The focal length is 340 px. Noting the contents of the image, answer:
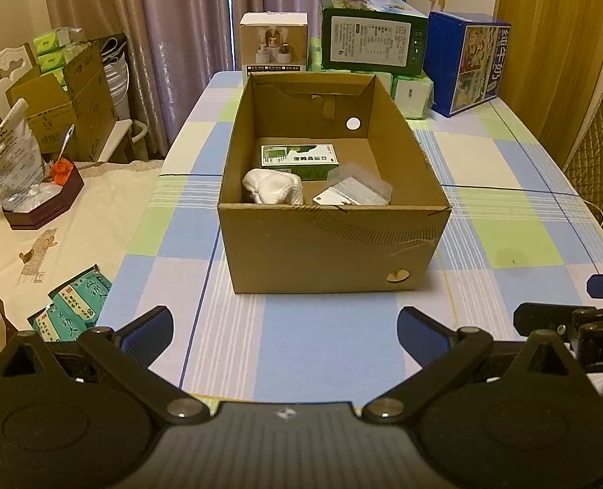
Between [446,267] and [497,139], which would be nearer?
[446,267]

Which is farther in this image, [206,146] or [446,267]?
[206,146]

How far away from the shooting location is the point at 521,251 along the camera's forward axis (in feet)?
1.429

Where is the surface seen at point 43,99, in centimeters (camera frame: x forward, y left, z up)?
(83.9, 86.6, 47.9)

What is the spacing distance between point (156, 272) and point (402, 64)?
574 mm

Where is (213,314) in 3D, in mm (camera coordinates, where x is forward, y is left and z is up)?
(364, 95, -77)

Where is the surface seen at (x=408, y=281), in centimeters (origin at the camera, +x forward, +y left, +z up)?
(37.4, -12.1, -4.2)

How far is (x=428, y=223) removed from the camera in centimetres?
30.5

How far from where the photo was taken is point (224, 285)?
1.283 feet

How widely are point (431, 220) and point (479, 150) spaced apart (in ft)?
1.379

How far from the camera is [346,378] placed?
320 mm

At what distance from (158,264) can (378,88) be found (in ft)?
1.392

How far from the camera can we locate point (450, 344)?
0.310ft

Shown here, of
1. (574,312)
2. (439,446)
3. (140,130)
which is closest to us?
(439,446)

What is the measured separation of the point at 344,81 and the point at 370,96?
0.054 m

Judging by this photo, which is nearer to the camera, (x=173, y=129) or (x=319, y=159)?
(x=319, y=159)

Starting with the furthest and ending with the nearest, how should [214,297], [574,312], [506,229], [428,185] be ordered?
1. [506,229]
2. [214,297]
3. [428,185]
4. [574,312]

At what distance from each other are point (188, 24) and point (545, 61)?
60.59 inches

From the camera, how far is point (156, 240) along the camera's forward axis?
43.4 cm

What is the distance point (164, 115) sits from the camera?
1.686m

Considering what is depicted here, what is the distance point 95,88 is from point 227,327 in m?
1.252

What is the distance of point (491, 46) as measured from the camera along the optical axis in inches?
24.65

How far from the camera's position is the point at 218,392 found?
305 millimetres
